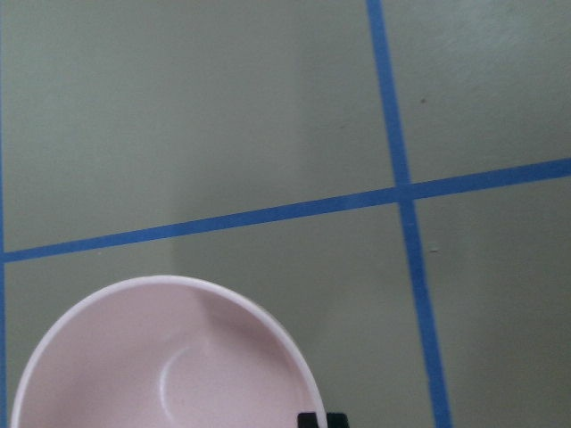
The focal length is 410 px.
Q1. Please tell me the depth of point (369, 185) as seen from the camera. Report lengths in cm. No need to be exact.
A1. Roughly 26 cm

Q2. Would you say point (321, 122) or point (124, 135) is farther from the camera?
A2. Point (124, 135)

Q3. Give the depth of point (89, 375) relative to the camera. Report lengths in cm. No need to be exact.
A3. Roughly 18 cm

Q4. I'm wondering how far point (124, 135) is from point (369, 185). Report lengths in cm. No need to be exact.
A4. Roughly 20 cm

